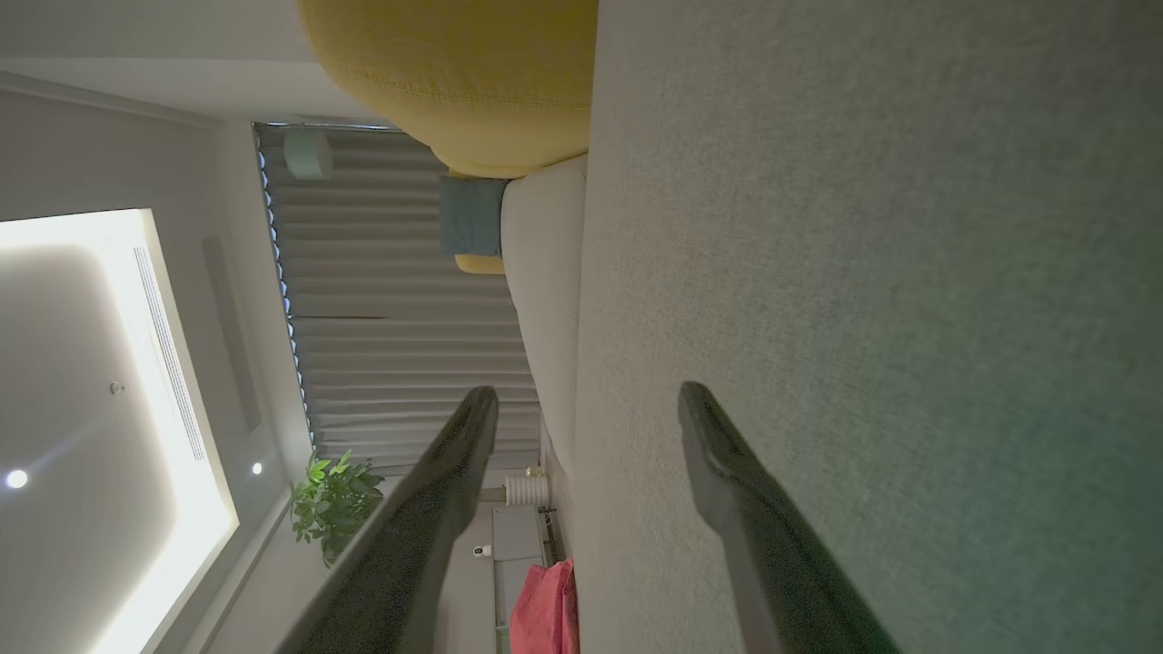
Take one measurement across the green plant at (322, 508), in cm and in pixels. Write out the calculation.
Real span ≈ 69.9 cm
Edges: (298, 540), (358, 462)
Span in the image = √((358 − 298)² + (540 − 462)²) = 98 px
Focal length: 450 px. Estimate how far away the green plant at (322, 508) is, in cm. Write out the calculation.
Distance from the camera = focal length × real span ÷ span in the image = 450 × 69.9 ÷ 98 = 321.0 cm
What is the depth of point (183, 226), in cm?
282.1
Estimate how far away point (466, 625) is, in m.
2.85
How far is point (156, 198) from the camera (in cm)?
259.2
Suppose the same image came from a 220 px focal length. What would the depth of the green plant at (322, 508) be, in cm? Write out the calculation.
Distance from the camera = focal length × real span ÷ span in the image = 220 × 69.9 ÷ 98 = 156.9 cm
